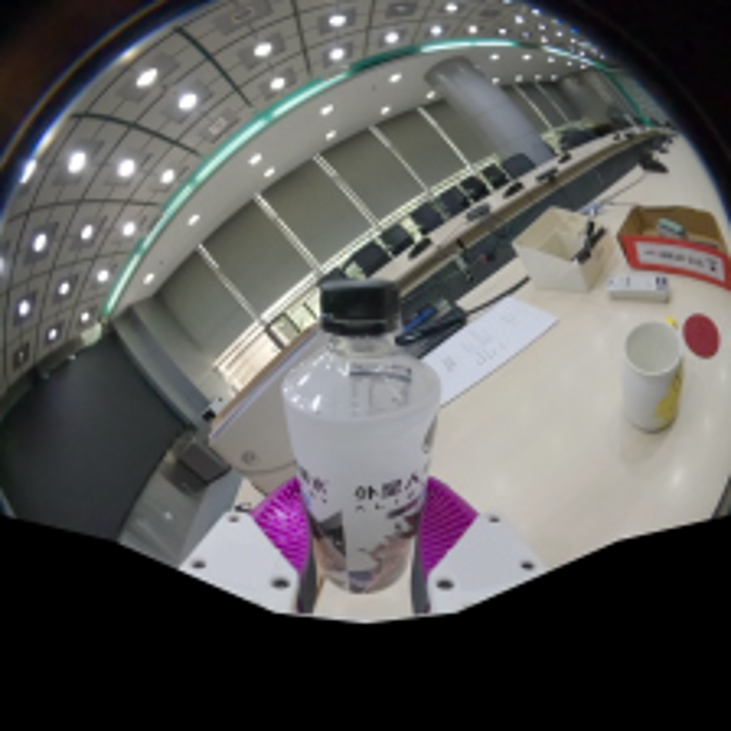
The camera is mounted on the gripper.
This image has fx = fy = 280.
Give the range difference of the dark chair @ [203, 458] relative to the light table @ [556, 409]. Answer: 2.93 m
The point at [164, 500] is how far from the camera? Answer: 2.63 m
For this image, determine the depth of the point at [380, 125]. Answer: 4.27 m
